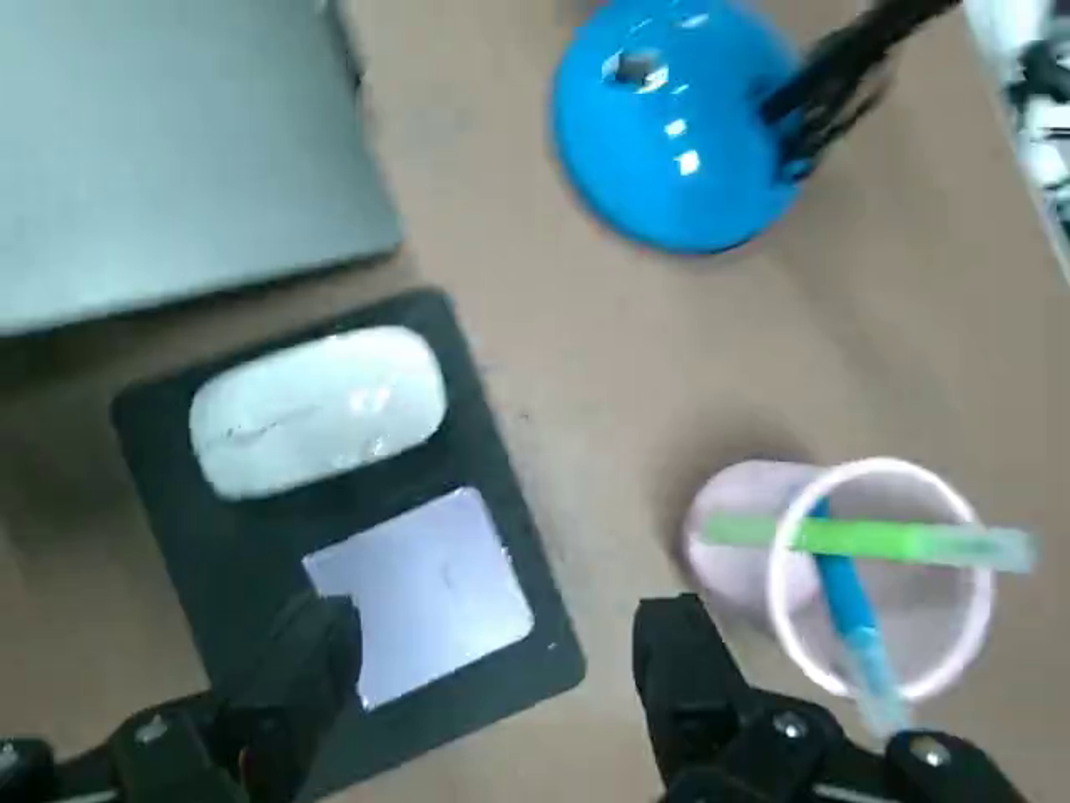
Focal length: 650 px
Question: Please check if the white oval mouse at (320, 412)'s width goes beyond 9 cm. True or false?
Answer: false

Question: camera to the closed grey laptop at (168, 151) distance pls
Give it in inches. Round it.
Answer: 9 in

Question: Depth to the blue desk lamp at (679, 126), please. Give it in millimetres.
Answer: 305 mm

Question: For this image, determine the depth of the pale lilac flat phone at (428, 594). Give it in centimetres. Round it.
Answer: 29 cm

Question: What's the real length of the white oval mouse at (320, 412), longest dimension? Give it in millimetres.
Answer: 107 mm

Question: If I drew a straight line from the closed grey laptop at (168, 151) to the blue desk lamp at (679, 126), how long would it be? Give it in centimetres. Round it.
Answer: 22 cm

